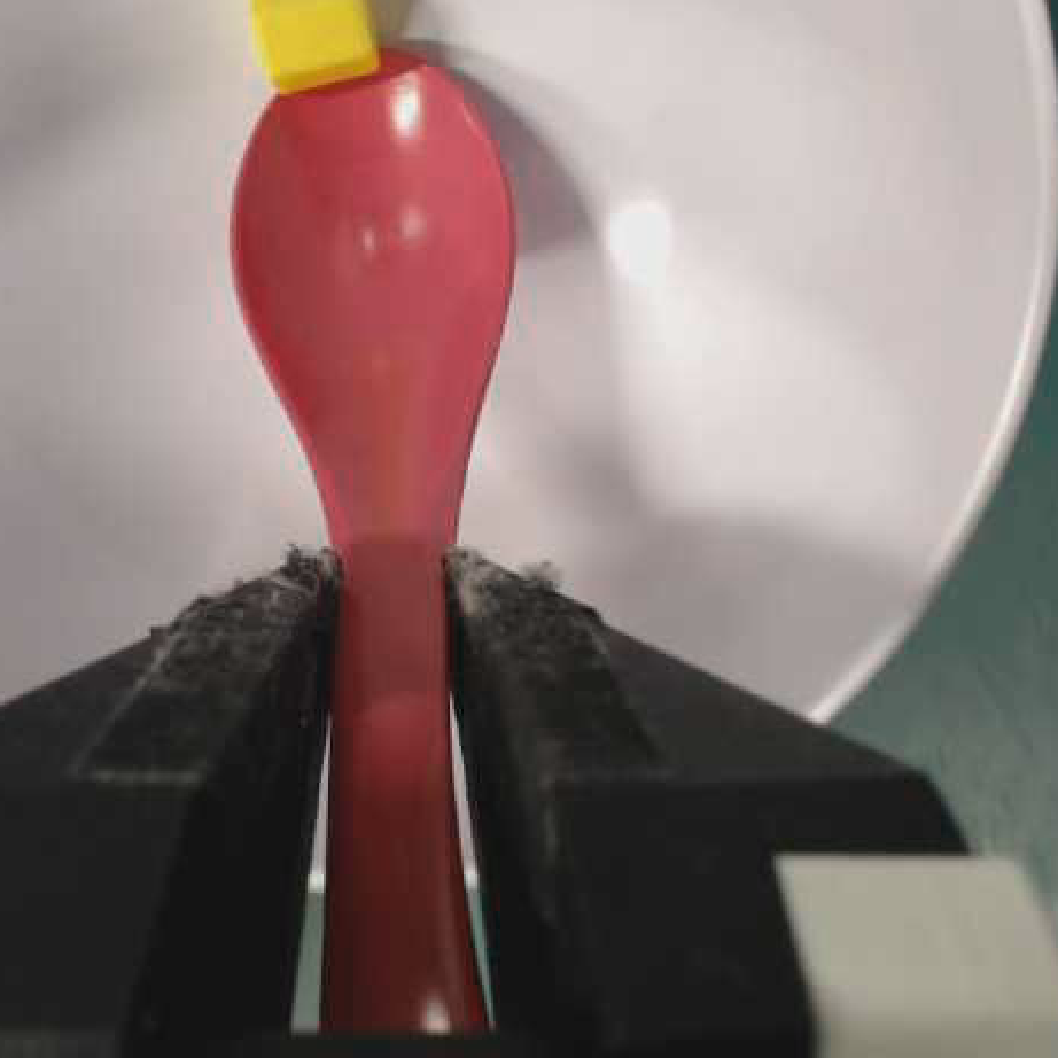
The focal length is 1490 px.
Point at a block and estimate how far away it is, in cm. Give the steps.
Location: (315, 21)
Endpoints: (253, 38), (369, 11)
Span in the image = sqrt((369 - 253)^2 + (38 - 11)^2) = 119 px
True span: about 1.5 cm
Distance = focal length * true span / span in the image = 1490 * 1.5 / 119 = 18.8 cm
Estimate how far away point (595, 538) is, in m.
0.202
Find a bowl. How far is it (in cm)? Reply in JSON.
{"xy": [795, 301], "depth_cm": 18.4}
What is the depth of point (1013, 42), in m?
0.146
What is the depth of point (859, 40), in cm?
16.4
